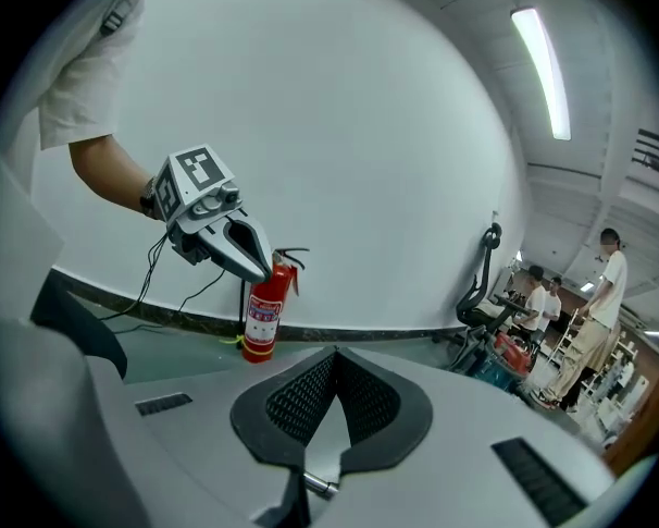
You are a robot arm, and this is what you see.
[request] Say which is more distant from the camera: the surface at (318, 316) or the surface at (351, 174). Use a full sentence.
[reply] Between the surface at (318, 316) and the surface at (351, 174), the object deeper in the scene is the surface at (318, 316).
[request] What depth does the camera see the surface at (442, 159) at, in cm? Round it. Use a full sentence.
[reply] The camera sees the surface at (442, 159) at a depth of 71 centimeters.
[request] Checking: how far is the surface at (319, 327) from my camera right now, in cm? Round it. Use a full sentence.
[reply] The distance from the camera to the surface at (319, 327) comes out to 82 centimeters.
